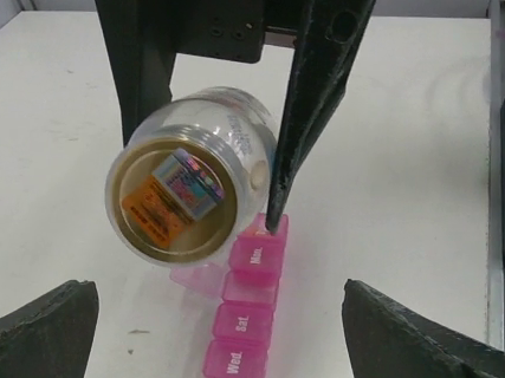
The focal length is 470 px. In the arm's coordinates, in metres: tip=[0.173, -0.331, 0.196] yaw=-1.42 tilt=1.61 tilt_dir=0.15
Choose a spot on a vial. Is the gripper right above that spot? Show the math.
Vial: pixel (188, 178)
Going straight down, the gripper lands at: (217, 292)
Error right in the picture ≈ -0.002 m
Error up in the picture ≈ 0.009 m
Picture right, in the arm's axes = (cos(yaw), sin(yaw)) = (cos(-1.42), sin(-1.42)) = (0.150, -0.989)
Picture up, in the arm's axes = (-sin(yaw), cos(yaw)) = (0.989, 0.150)
Move = error right · picture right + error up · picture up = -0.002 · (0.150, -0.989) + 0.009 · (0.989, 0.150) = (0.009, 0.003) m
Goal = tip + move = (0.173, -0.331) + (0.009, 0.003) = (0.182, -0.328) m
Distance to move = √(0.009² + 0.003²) = 0.009 m
Lined up (within 0.02 m)? 0.009 < 0.02, so yes
